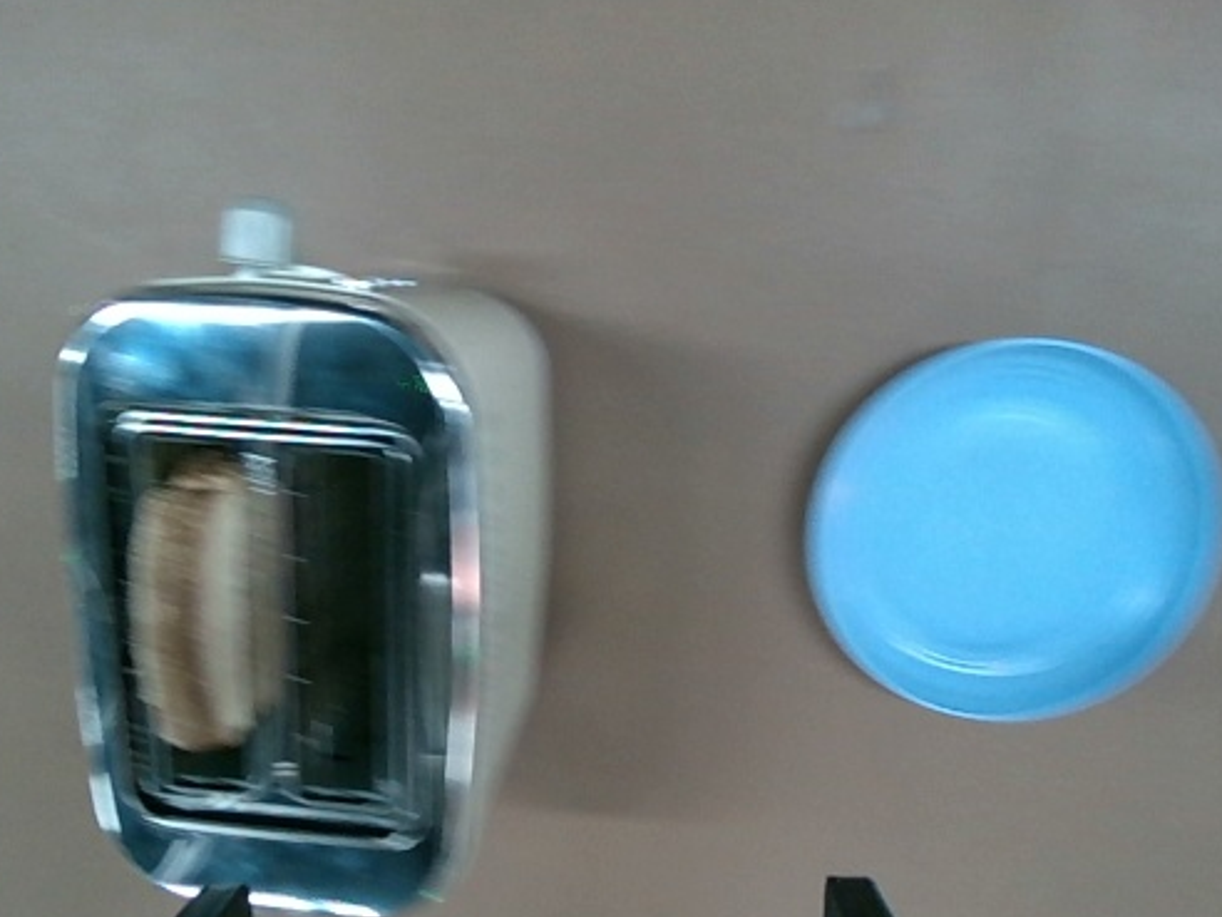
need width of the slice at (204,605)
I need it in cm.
Around 5.5 cm.
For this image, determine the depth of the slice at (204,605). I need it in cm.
Around 31.4 cm.
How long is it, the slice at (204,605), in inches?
Around 4.1 in.
